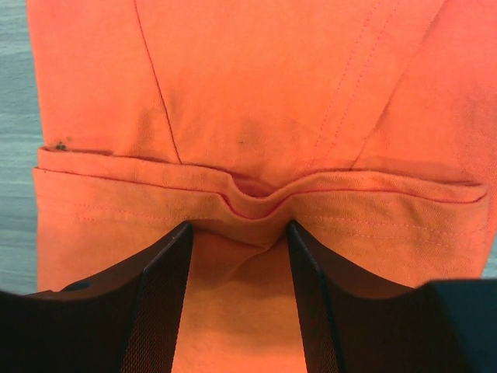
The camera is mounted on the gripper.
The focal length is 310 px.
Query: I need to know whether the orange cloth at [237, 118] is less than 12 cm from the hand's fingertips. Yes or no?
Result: Yes
